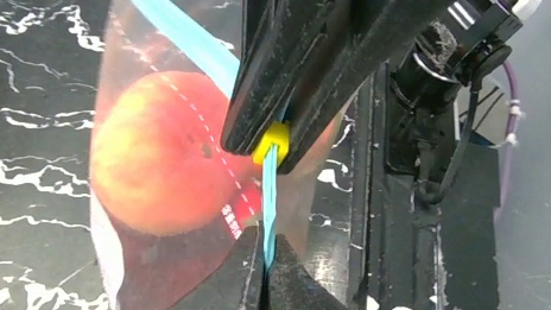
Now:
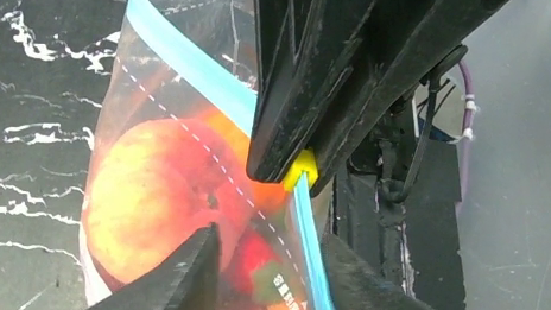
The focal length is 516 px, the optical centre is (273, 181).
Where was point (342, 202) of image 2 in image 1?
[377, 201]
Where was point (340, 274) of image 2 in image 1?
on the gripper
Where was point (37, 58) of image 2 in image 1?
[89, 49]
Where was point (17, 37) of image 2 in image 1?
[72, 29]
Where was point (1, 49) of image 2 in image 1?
[58, 40]
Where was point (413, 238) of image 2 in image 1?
[448, 240]
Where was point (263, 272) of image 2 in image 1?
moved
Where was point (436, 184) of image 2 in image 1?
[474, 188]
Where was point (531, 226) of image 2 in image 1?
out of view
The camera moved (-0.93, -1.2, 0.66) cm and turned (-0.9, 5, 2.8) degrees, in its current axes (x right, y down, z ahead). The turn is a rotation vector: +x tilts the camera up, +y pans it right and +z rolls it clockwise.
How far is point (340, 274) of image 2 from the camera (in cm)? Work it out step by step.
Match in image 1: it moves with the camera, so can't triangulate
Depth ≈ 10.9 cm
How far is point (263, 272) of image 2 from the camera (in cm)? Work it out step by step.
Match in image 1: it moved, so can't triangulate
Depth ≈ 16.5 cm
